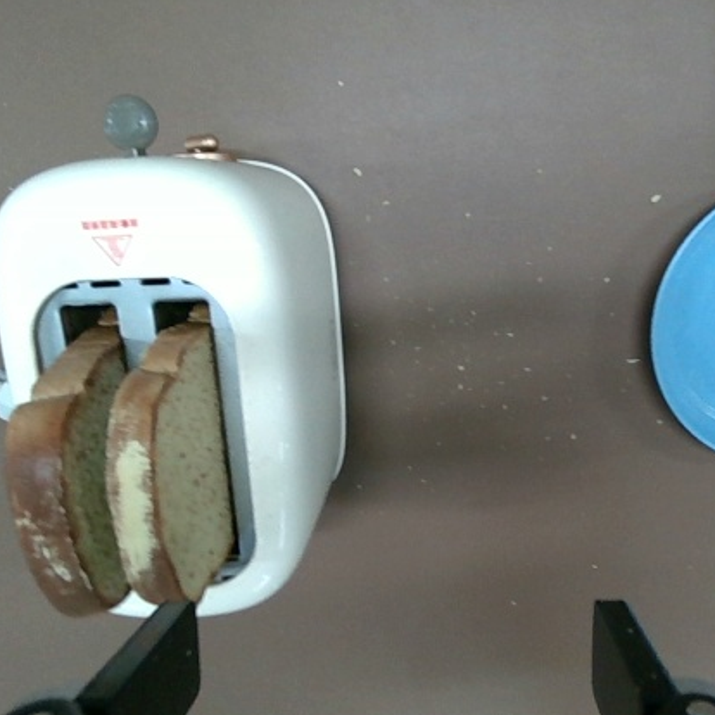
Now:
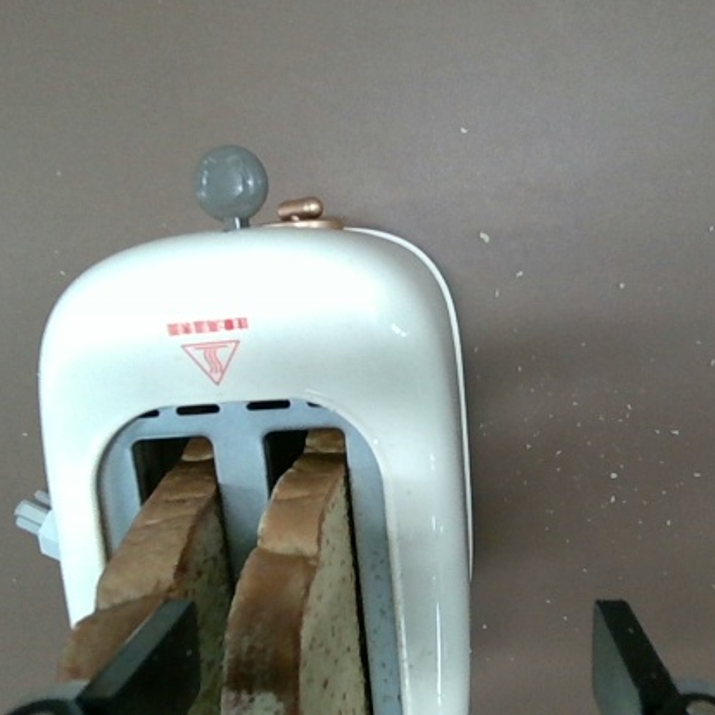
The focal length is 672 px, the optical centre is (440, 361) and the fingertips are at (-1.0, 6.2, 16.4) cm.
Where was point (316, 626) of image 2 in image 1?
[173, 414]
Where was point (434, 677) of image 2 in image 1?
[273, 476]
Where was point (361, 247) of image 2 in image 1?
[224, 172]
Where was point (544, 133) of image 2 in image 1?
[407, 88]
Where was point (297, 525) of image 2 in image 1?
[166, 355]
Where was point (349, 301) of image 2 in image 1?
[211, 210]
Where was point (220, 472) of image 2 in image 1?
[122, 329]
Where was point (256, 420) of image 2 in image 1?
[147, 293]
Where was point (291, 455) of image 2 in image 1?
[176, 321]
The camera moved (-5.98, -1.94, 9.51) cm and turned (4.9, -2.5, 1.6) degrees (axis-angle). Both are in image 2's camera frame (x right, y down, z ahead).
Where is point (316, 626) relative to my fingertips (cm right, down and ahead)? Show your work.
Match in image 1: (173, 414)
Lens distortion: small
With the camera's turn undone = (173, 414) rotated by (-4.9, 2.5, -1.6) degrees = (206, 478)
Parallax in y = 478 − 626 = -148 px
Pixels from centre = 478 − 361 = 117 px
Depth = (focal length × move down − pixels from centre × move ahead) ÷ parallax = (672 × (-1.94) − 117 × 9.51) ÷ (-148) = (-1303.68 − 1112.67) ÷ (-148) = -2416.35 ÷ (-148) = 16.3 cm
Right of the camera = (x − centre x) × depth ÷ focal length = (316 − 440) × 16.3 ÷ 672 = -3.0 cm
Down from the camera = (y − centre y) × depth ÷ focal length = (626 − 361) × 16.3 ÷ 672 = 6.4 cm
Offset = (right, down, depth) − fingertips = (-3.0, 6.4, 16.3) − (-1.0, 6.2, 16.4) = (-2.0, 0.2, -0.1) cm
Is that point where the fingertips would close? maybe
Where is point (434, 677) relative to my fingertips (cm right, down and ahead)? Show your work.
Match in image 1: (273, 476)
Lens distortion: small
With the camera's turn undone = (273, 476) rotated by (-4.9, 2.5, -1.6) degrees = (305, 539)
Parallax in y = 539 − 677 = -138 px
Pixels from centre = 539 − 361 = 178 px
Depth = (focal length × move down − pixels from centre × move ahead) ÷ parallax = (672 × (-1.94) − 178 × 9.51) ÷ (-138) = (-1303.68 − 1692.78) ÷ (-138) = -2996.46 ÷ (-138) = 21.7 cm
Right of the camera = (x − centre x) × depth ÷ focal length = (434 − 440) × 21.7 ÷ 672 = -0.2 cm
Down from the camera = (y − centre y) × depth ÷ focal length = (677 − 361) × 21.7 ÷ 672 = 10.2 cm
Offset = (right, down, depth) − fingertips = (-0.2, 10.2, 21.7) − (-1.0, 6.2, 16.4) = (0.8, 4.0, 5.3) cm
Is that point where the fingertips would close? no
